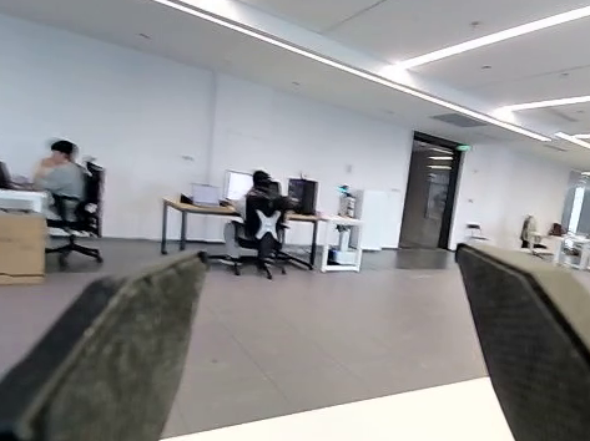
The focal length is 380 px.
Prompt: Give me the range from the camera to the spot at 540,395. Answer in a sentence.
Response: The photo places the spot at 540,395 at a depth of 5.9 centimeters.

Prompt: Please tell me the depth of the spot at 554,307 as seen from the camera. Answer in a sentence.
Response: The photo places the spot at 554,307 at a depth of 5.9 centimeters.

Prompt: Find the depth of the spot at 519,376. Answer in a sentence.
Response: The spot at 519,376 has a depth from the camera of 6.5 centimeters.

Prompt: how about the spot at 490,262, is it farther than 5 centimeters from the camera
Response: Yes.

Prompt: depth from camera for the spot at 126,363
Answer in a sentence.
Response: The z-distance from the camera to the spot at 126,363 is 6.3 centimeters.

